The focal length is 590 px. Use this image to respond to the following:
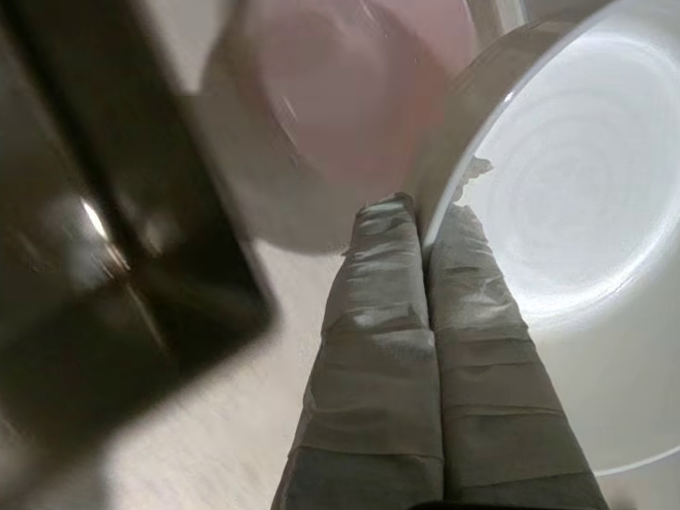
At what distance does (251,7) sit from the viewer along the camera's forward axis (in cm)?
27.8

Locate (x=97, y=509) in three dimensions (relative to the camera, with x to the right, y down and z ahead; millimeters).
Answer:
(-108, 114, 267)

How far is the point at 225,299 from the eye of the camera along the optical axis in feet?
0.989

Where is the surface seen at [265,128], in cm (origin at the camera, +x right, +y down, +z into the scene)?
(-3.6, -6.2, 29.0)

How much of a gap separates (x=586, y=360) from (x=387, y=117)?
0.166 meters

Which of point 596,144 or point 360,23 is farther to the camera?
point 360,23

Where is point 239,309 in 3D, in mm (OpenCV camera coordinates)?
(-51, 28, 302)

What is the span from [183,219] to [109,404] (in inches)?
3.72

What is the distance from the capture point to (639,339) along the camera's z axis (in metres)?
0.197

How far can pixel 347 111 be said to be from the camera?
303 mm

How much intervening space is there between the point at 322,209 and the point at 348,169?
0.080ft

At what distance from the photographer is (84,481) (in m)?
0.270

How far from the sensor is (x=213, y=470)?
28.1cm

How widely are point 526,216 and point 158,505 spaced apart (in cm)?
20.7

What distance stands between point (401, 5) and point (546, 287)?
183 millimetres

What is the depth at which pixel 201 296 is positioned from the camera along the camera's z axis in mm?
297

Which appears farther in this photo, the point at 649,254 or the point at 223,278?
the point at 223,278

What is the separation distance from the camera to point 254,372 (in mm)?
295

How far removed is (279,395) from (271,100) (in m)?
0.146

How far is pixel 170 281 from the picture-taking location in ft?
0.960

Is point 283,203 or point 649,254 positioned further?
point 283,203
